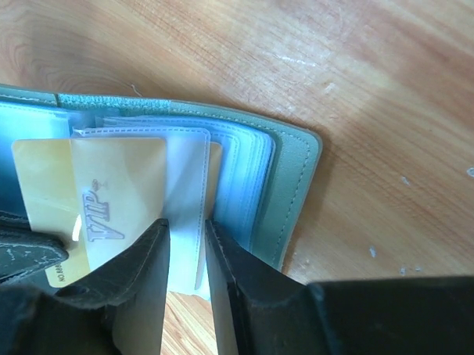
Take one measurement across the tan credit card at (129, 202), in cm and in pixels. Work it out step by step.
Real size: about 3.4 cm
Edges: (80, 204), (162, 202)
Size in pixels = sqrt((162 - 80)^2 + (204 - 202)^2) = 82 px
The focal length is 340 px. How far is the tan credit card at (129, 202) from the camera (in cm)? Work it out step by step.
Depth = focal length * real size / size in pixels = 340 * 3.4 / 82 = 14.1 cm
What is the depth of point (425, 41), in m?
0.088
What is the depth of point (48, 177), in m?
0.133
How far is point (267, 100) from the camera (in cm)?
11.9
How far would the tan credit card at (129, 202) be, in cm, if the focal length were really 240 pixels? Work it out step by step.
Depth = focal length * real size / size in pixels = 240 * 3.4 / 82 = 10.0 cm
